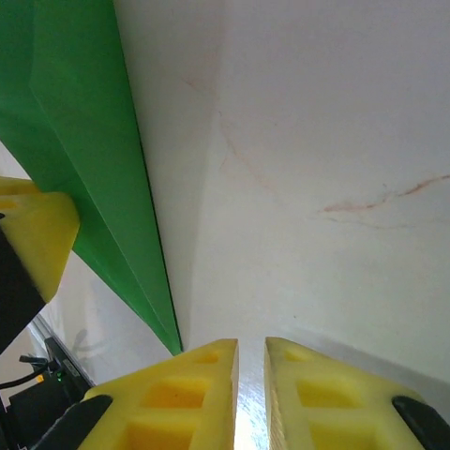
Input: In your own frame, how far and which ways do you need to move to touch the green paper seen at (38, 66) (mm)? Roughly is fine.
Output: left: 68 millimeters / up: 65 millimeters / forward: 58 millimeters
